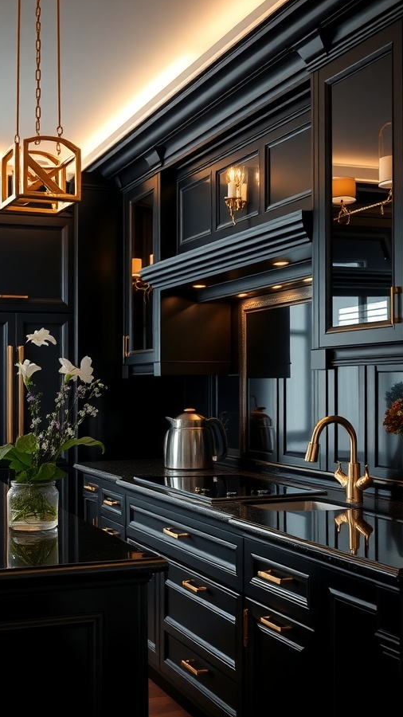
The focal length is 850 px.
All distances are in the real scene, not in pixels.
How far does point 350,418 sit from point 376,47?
1494 mm

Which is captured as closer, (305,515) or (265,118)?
(305,515)

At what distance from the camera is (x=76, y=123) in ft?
16.0

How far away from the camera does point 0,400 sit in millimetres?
5125

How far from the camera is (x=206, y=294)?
4524mm

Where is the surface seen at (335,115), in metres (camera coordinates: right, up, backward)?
(0.45, 0.81, -2.84)

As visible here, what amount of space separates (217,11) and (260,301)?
1.41 m

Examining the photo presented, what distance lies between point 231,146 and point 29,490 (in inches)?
85.4

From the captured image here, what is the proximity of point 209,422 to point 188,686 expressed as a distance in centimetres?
133

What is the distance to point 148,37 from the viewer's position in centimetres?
367

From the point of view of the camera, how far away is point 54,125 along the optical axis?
4935mm

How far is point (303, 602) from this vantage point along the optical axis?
2455 mm

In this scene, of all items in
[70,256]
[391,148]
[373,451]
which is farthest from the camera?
[70,256]

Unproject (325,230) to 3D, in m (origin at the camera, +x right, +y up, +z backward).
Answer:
(0.42, 0.43, -2.87)

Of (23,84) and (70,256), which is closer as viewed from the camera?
(23,84)

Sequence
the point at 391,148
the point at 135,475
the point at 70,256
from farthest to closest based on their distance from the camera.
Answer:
the point at 70,256, the point at 135,475, the point at 391,148

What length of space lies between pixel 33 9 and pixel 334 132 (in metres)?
1.38

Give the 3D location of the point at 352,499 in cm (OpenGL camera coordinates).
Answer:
(55, -51, -308)

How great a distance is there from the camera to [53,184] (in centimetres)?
278

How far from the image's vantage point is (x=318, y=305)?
2.89 m

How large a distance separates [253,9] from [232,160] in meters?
0.70

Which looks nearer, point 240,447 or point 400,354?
point 400,354

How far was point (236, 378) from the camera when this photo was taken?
459cm
